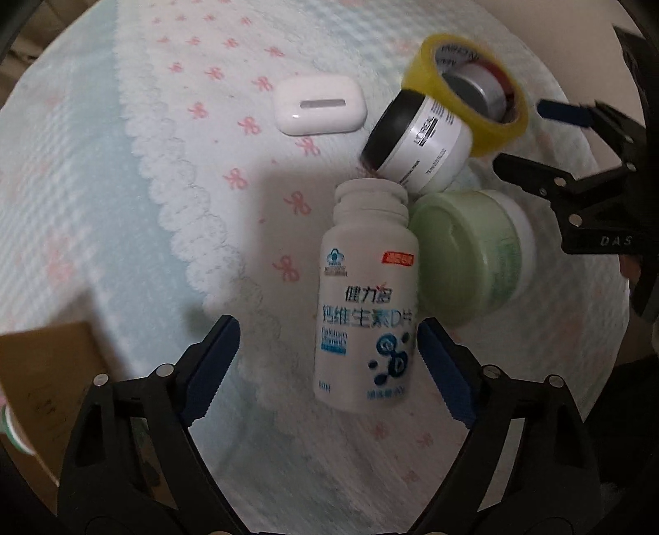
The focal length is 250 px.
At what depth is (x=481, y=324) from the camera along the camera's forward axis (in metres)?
0.15

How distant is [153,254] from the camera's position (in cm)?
13.1

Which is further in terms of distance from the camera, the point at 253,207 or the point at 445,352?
the point at 253,207

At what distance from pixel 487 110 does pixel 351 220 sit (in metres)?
0.13

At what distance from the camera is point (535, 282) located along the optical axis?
0.16m

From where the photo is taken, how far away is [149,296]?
129mm

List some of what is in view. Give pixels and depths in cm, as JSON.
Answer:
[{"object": "white vitamin bottle", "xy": [367, 304], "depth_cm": 9.5}]

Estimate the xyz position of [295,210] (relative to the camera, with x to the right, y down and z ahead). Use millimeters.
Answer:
(-20, -26, 144)

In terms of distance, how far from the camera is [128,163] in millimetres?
131

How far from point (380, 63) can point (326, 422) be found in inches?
10.30

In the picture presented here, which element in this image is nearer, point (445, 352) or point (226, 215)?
point (445, 352)

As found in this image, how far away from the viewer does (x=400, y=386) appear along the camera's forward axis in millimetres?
96

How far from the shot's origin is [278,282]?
5.51 inches

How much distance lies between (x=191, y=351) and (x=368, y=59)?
0.22 meters

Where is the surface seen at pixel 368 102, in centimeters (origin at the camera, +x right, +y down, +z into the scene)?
(2.7, -10.7, 15.3)

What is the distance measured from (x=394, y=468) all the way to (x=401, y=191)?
19.0 cm

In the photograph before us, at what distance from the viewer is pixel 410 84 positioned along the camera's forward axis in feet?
0.44

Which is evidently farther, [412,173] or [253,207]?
[253,207]
